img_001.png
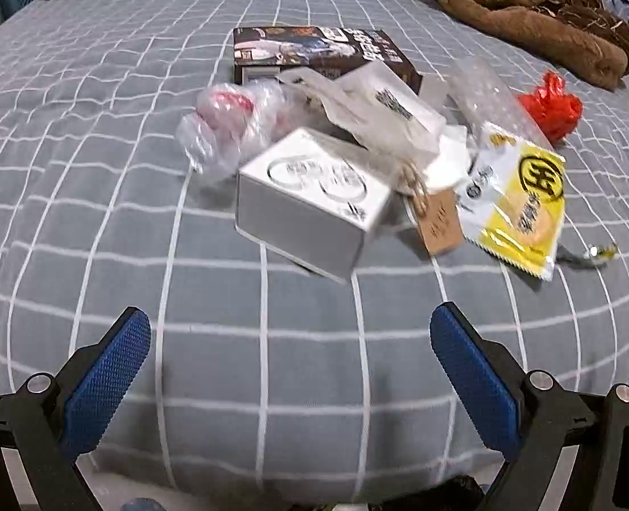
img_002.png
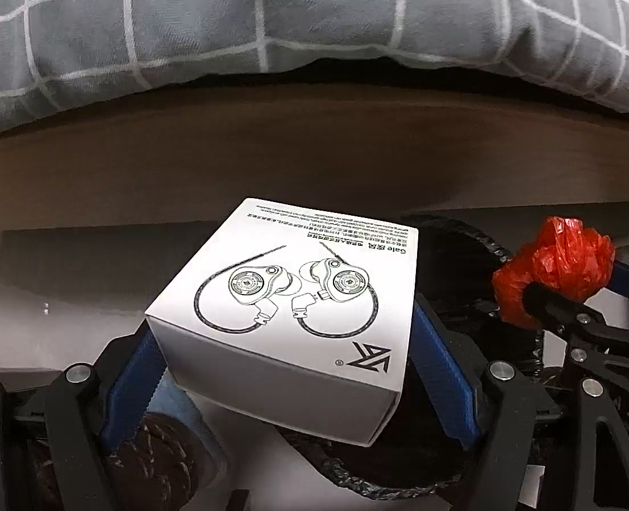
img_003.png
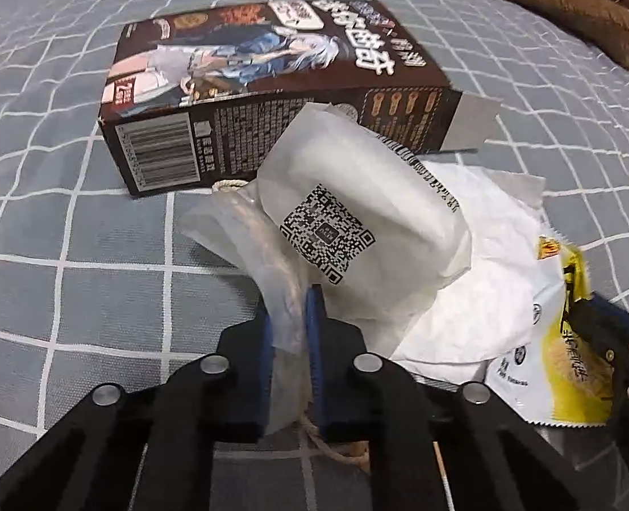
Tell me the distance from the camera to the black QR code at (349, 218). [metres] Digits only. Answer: 0.106
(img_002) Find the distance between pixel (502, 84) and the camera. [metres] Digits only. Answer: 0.173
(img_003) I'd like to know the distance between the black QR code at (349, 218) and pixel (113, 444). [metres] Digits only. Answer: 0.088
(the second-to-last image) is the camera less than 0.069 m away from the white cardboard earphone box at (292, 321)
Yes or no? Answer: no
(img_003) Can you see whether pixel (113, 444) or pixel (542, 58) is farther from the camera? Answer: pixel (542, 58)
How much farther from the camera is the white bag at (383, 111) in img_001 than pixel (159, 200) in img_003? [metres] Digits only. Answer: 0.072
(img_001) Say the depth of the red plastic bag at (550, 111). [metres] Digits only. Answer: 0.261
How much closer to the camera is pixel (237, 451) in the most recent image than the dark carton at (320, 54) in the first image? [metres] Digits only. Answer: 0.137
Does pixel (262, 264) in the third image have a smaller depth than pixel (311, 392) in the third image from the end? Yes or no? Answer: yes
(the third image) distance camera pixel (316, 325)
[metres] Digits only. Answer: 0.095
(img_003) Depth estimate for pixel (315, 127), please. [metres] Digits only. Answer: 0.108
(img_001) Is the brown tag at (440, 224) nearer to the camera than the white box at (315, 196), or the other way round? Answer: white box
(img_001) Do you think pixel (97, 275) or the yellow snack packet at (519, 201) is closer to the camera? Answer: pixel (97, 275)
